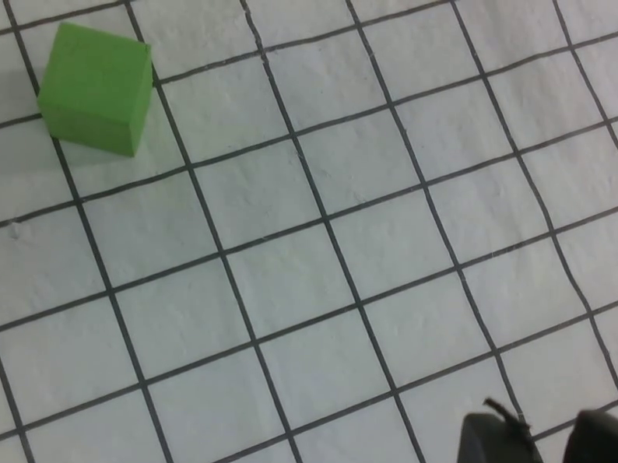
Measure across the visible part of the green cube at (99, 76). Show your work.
Physical size: about 4.6 cm
Opposite edges: (82, 145), (110, 33)
Size in pixels = sqrt((110 - 82)^2 + (145 - 33)^2) = 115 px
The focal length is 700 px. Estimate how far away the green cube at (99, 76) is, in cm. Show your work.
Distance from the camera = focal length * physical size / size in pixels = 700 * 4.6 / 115 = 28.0 cm
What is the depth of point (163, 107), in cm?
30.5
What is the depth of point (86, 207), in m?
0.293
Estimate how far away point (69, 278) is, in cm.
28.7
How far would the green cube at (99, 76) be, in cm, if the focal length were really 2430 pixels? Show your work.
Distance from the camera = focal length * physical size / size in pixels = 2430 * 4.6 / 115 = 97.2 cm
